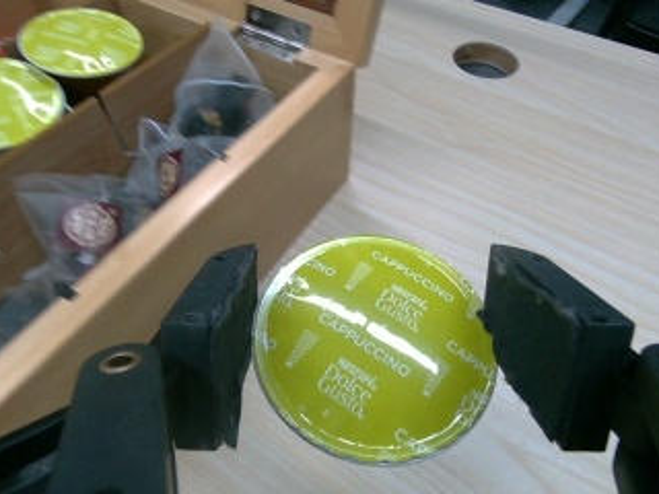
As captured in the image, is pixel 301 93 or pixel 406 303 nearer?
pixel 406 303

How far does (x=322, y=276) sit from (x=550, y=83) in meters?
0.31

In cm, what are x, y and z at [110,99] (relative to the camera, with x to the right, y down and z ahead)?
(-9.5, -6.4, 19.3)

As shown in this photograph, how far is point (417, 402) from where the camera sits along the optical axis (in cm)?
7.9

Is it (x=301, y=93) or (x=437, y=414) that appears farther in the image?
(x=301, y=93)

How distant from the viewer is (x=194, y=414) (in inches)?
2.70

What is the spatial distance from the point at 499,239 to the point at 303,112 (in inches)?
5.01

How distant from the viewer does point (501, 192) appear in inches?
10.24

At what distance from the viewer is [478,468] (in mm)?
174

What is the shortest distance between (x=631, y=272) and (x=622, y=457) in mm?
200

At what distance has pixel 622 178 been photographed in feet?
0.88

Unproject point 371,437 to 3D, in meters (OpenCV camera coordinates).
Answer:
(0.007, 0.033, 0.077)

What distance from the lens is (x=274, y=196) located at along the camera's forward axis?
0.642 ft

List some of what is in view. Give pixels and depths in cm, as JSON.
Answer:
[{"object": "green-lidded coffee capsule", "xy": [375, 346], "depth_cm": 8.3}]

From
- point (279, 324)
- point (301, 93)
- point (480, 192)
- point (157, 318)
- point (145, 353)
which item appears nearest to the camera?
point (145, 353)

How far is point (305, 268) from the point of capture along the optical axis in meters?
0.09

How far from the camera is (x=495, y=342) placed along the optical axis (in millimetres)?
87

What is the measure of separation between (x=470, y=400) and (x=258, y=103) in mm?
168
